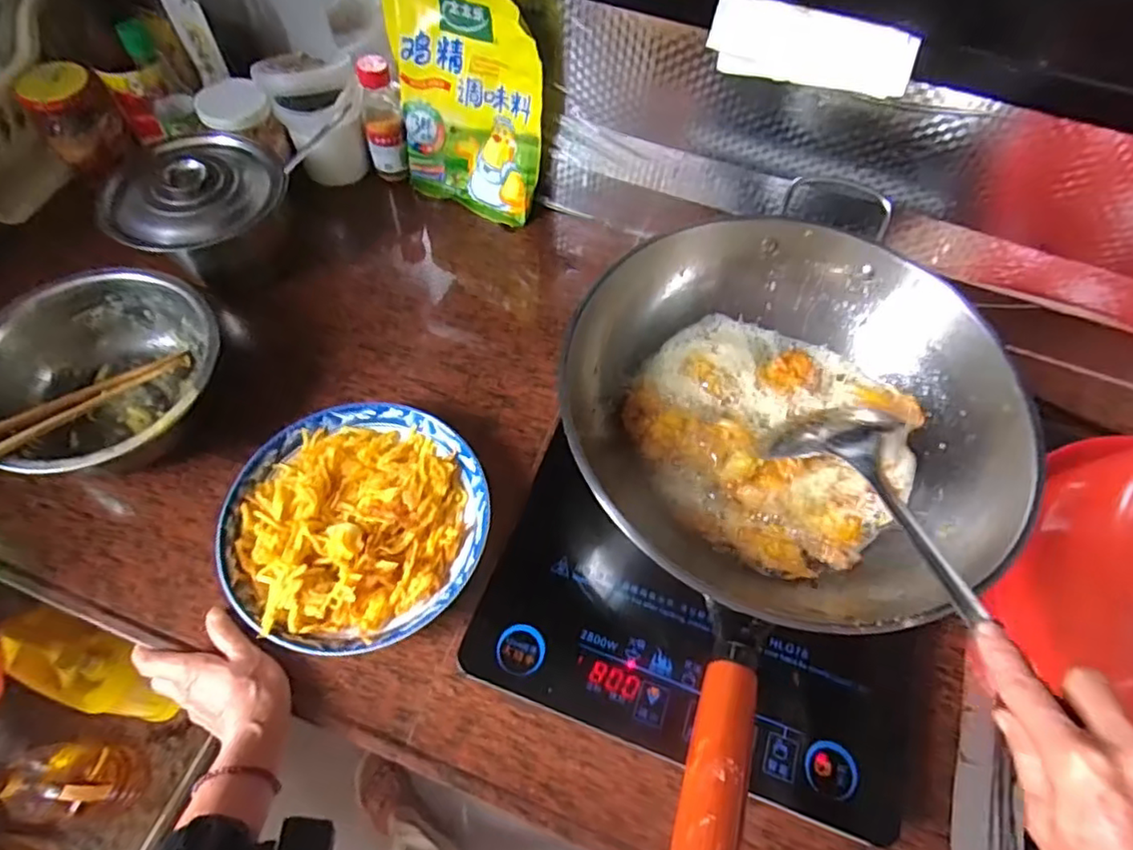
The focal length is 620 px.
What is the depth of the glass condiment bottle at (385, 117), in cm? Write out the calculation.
Opposite edges: (373, 54), (390, 181)
Actual span ≈ 14.5 cm
Apparent span = √((390 − 373)² + (181 − 54)²) = 128 px
Depth = focal length × actual span ÷ apparent span = 620 × 14.5 ÷ 128 = 70.2 cm
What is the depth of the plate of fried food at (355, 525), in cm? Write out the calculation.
Opposite edges: (216, 528), (489, 528)
Actual span ≈ 22.9 cm
Apparent span = 489 − 216 = 273 px
Depth = focal length × actual span ÷ apparent span = 620 × 22.9 ÷ 273 = 52.0 cm
